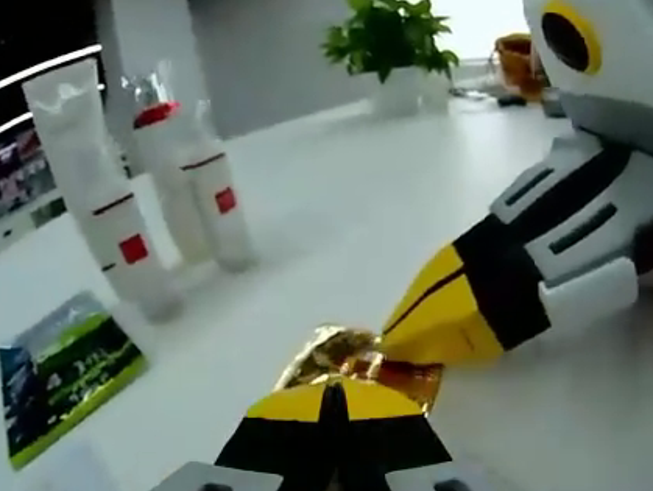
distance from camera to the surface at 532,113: 60 cm.
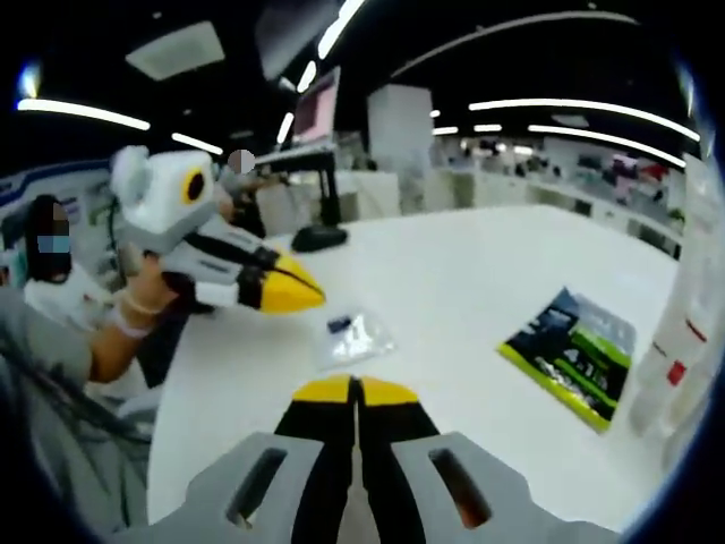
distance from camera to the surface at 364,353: 18 cm.
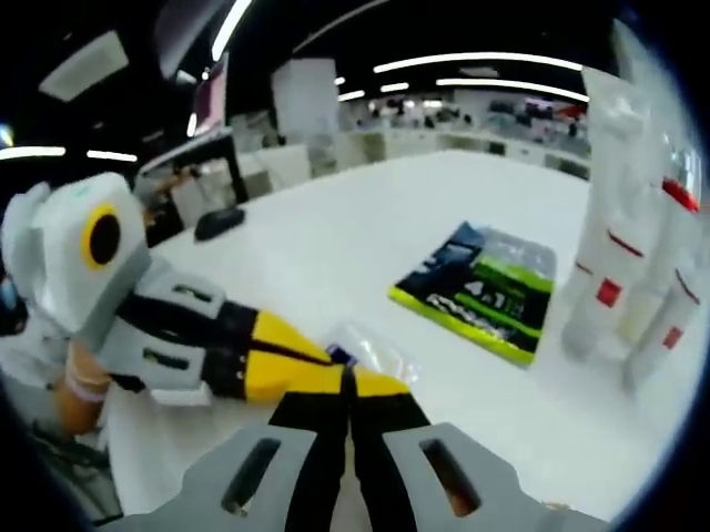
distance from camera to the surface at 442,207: 32 cm.
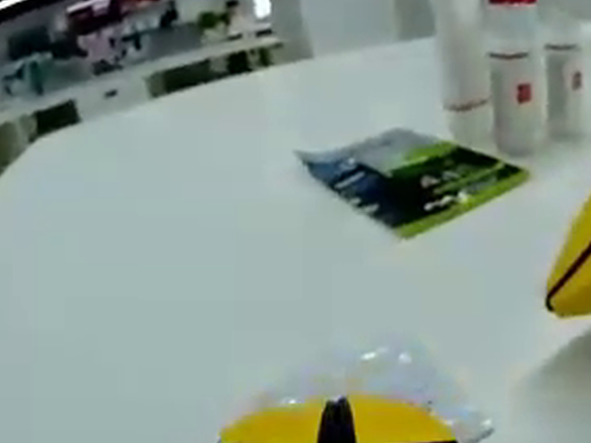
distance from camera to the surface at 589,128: 35 cm.
